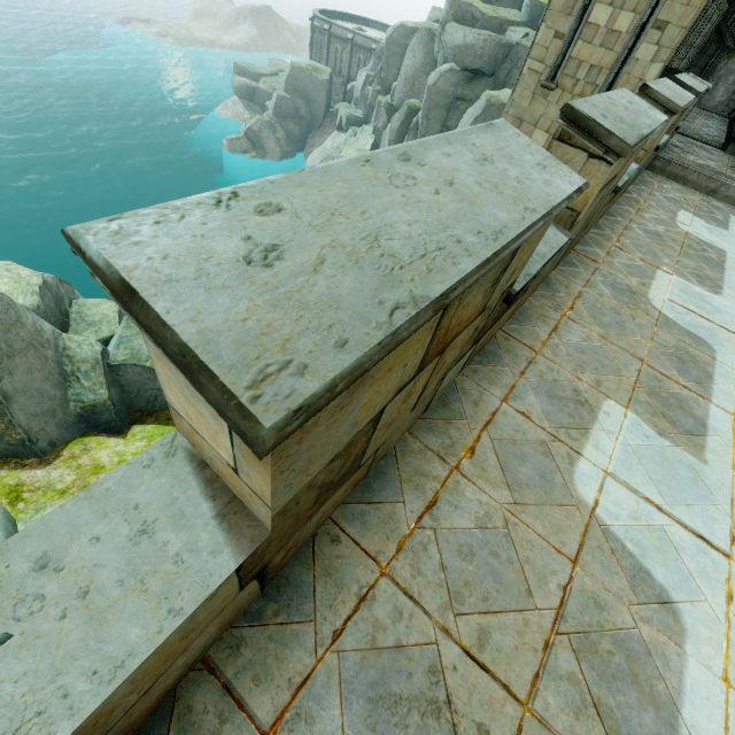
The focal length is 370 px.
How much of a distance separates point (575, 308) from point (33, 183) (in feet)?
208

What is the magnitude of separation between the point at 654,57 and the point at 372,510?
13.7m

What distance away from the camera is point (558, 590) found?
7.79 ft

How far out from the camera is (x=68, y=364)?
41.7 ft

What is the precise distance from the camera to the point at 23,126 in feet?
154

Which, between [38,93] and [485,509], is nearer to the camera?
[485,509]

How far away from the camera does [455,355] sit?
2.49 metres

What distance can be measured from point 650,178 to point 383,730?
12144mm

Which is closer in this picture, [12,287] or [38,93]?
[12,287]

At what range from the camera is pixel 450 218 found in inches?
53.9

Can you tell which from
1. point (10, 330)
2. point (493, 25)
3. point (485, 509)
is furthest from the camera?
point (493, 25)

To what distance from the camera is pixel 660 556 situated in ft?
8.80

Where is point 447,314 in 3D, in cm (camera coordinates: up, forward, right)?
(23, 155, 34)

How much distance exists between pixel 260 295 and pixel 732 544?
3.97 m

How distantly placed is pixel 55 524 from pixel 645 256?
7.78 meters

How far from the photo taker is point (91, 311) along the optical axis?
51.5ft

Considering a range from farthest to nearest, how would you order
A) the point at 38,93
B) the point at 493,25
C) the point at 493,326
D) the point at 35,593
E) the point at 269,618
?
the point at 38,93
the point at 493,25
the point at 493,326
the point at 269,618
the point at 35,593

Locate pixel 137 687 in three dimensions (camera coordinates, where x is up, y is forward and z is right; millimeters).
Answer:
(-1073, 1232, -772)

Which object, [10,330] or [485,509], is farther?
[10,330]

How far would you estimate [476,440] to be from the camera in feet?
9.88

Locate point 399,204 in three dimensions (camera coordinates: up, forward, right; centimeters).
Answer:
(57, 130, 11)

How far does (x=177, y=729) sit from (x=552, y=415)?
3299mm

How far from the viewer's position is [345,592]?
6.95 ft
